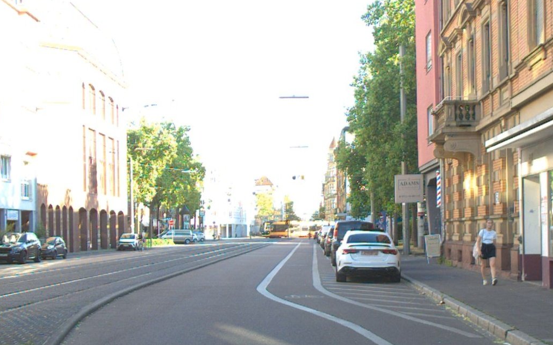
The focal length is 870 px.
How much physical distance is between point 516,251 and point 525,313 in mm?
7990

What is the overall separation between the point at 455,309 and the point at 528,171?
5.56 metres

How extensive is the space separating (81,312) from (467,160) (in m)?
18.1

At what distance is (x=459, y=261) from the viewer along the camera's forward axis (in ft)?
104

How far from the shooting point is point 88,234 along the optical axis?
7538 cm

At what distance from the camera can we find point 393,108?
5214 cm

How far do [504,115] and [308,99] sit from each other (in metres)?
25.9

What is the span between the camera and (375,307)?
1774 centimetres

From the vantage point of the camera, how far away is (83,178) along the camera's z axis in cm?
7476

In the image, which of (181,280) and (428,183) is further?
(428,183)

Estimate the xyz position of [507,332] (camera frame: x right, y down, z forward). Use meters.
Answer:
(3.41, 2.26, 12.67)

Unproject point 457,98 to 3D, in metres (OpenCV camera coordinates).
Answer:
(5.80, -2.26, 27.79)

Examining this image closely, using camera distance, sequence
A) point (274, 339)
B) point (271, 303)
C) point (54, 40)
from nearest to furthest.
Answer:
point (274, 339) < point (271, 303) < point (54, 40)

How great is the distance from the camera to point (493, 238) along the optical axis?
71.6 feet

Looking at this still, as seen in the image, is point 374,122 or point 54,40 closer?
point 374,122

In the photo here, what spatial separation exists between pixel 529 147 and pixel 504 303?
19.1 feet

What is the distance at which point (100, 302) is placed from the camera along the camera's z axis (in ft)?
58.2

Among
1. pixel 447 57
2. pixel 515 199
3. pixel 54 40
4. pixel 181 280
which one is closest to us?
pixel 515 199

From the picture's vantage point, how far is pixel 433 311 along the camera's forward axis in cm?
1708

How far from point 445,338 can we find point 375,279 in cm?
1408

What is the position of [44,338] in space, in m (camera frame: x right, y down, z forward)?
(-3.12, 2.13, 11.63)

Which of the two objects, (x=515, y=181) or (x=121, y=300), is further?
(x=515, y=181)

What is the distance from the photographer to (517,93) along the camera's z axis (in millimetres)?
22715
